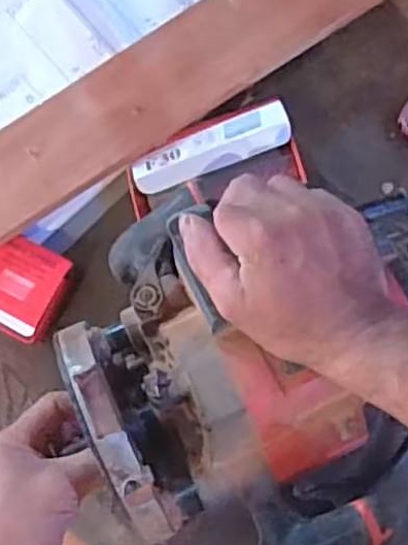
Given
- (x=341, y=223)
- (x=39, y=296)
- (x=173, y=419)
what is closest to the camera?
(x=341, y=223)

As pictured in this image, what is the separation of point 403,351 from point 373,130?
0.25 metres

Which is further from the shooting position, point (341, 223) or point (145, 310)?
point (145, 310)

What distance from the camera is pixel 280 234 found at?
1.328ft

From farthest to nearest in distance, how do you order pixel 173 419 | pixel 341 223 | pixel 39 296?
pixel 39 296, pixel 173 419, pixel 341 223

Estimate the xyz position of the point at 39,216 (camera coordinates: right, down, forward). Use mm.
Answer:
(-134, -45, 565)

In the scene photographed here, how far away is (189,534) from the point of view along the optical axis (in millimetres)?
542

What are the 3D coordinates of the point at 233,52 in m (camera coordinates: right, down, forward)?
(0.022, -0.172, 0.564)

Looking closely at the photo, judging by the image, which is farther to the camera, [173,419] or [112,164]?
[112,164]

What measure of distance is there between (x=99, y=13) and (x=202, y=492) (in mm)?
404

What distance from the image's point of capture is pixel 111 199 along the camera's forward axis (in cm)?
59.8

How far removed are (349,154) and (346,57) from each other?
0.259ft

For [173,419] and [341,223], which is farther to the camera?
[173,419]

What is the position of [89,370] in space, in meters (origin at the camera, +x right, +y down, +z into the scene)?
(-0.072, 0.061, 0.426)

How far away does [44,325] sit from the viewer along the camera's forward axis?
22.04 inches

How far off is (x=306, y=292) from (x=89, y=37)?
12.95 inches

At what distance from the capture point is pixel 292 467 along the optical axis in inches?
17.67

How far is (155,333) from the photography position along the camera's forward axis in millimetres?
475

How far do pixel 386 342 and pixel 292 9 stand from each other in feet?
1.01

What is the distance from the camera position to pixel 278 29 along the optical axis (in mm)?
565

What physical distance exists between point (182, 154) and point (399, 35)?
0.655 feet

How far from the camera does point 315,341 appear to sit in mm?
400

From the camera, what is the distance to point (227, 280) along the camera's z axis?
16.44 inches
